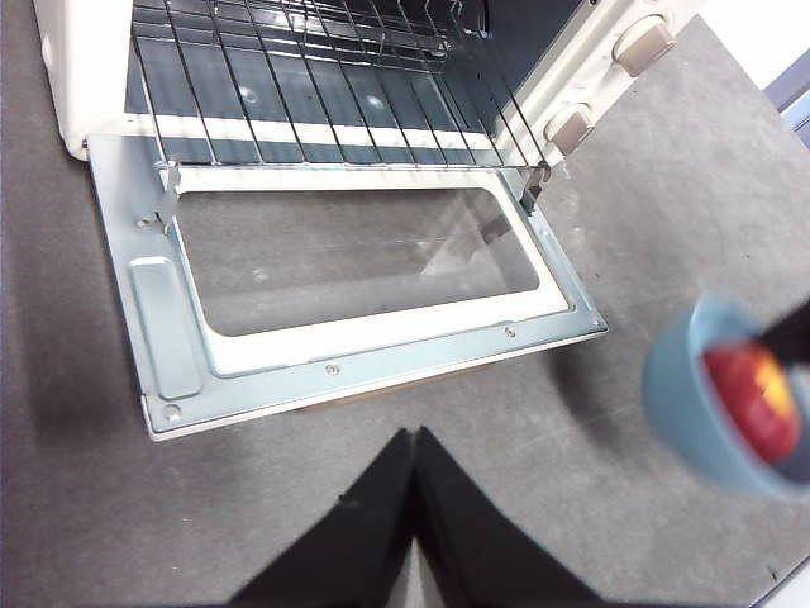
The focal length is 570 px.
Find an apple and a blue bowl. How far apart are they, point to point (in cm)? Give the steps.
Apple: pixel (747, 374), depth ≈ 32.6 cm
Blue bowl: pixel (685, 411), depth ≈ 31.2 cm
Gap in the image plane ≈ 4.5 cm
Depth gap = 32.6 - 31.2 = 1.4 cm
Distance = √(gap in the image plane² + depth gap²) = √(4.5² + 1.4²) = 4.7 cm
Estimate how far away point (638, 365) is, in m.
0.46
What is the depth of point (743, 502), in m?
0.43
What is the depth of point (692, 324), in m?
0.34
